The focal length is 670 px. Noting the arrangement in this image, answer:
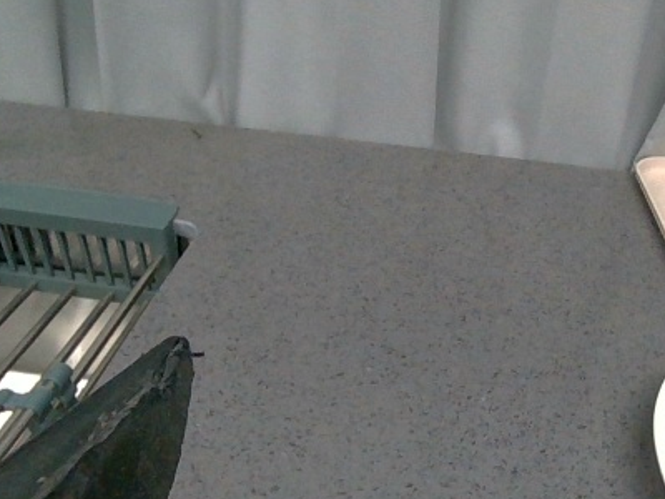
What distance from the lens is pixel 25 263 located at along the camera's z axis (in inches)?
23.76

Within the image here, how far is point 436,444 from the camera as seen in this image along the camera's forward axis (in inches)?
14.51

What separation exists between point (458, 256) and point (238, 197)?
205 millimetres

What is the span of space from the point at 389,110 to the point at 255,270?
0.247 meters

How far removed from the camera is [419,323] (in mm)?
456

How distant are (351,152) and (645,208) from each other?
291 millimetres

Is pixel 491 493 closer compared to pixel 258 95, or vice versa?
pixel 491 493

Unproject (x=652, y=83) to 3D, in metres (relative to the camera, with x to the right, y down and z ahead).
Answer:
(0.304, -0.158, 0.600)

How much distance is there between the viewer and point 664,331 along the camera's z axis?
44.9 centimetres

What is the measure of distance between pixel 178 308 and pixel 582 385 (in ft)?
0.900

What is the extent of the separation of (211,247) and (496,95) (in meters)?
0.311

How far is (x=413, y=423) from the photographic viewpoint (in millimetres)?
382

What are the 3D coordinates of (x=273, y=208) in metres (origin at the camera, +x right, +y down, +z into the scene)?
(-0.050, -0.035, 0.583)

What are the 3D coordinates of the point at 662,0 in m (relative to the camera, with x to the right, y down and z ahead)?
(0.292, -0.221, 0.555)

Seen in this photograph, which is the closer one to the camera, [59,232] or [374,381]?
[374,381]

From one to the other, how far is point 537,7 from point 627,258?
24.0 cm

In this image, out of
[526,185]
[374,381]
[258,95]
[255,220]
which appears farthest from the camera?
[258,95]

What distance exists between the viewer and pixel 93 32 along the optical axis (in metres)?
0.699

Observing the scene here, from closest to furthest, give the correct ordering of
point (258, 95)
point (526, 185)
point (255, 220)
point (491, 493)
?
point (491, 493)
point (255, 220)
point (526, 185)
point (258, 95)

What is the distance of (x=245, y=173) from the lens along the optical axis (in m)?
0.635

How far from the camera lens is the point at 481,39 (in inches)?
23.81

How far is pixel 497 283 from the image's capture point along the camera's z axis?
0.493 metres

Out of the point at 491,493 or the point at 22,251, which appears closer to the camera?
the point at 491,493
